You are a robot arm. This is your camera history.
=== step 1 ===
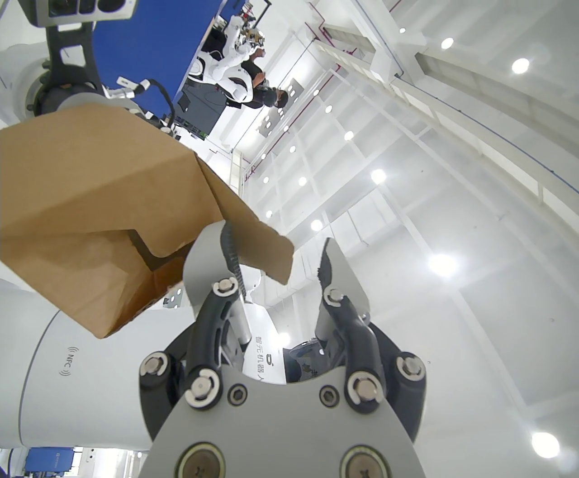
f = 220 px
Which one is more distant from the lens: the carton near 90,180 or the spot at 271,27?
spot at 271,27
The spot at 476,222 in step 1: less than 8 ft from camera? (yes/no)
No
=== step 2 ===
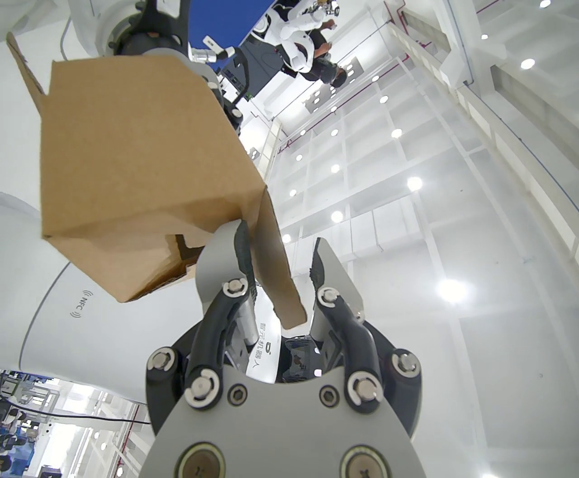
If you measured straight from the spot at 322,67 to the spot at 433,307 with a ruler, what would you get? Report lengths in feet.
12.6
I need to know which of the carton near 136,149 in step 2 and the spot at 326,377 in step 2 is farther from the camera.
carton near 136,149 in step 2
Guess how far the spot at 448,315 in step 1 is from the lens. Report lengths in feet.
10.3
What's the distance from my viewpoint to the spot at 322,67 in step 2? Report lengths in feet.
6.4
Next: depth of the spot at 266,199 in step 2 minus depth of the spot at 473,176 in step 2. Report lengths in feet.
-13.1
